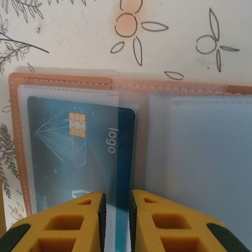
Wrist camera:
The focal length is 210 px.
1. What's the distance between the gripper's fingertips and the dark teal credit card seen at (63, 152)?
[A] 0.9 in
[B] 1.4 in
B
2. What's the distance between the gripper's fingertips and the card holder seen at (63, 81)?
[A] 3.8 in
[B] 9.2 in
[C] 5.9 in
[D] 2.4 in
D
